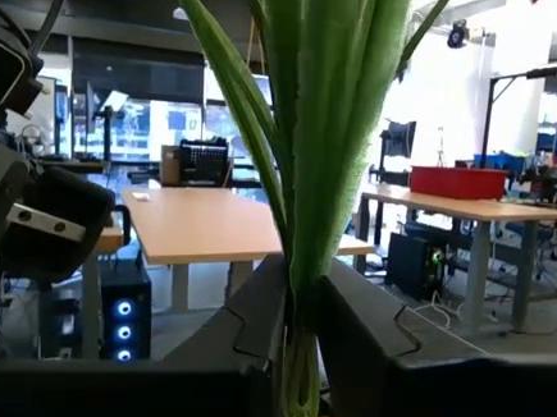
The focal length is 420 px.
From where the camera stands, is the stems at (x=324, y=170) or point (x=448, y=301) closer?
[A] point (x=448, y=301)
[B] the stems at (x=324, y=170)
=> B
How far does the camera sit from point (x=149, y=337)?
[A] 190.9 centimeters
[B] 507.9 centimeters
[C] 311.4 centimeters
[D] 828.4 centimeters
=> A
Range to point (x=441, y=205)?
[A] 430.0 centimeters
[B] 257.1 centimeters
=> B
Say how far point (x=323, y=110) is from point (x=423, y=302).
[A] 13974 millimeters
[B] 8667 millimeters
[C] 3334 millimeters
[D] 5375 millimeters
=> C
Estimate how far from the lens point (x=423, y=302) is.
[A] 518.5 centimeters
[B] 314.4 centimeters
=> B
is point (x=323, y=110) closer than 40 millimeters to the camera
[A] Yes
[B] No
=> B
